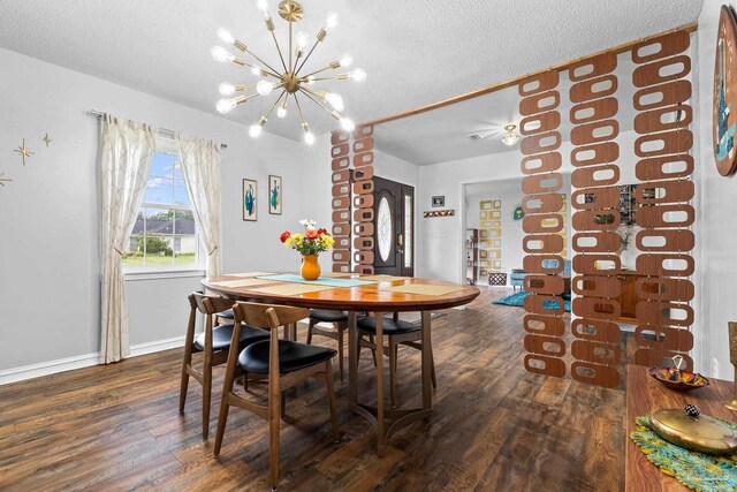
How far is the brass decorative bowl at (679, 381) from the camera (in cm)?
104.7
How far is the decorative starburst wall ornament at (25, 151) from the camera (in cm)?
275.8
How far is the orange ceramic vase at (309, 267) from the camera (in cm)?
267.2
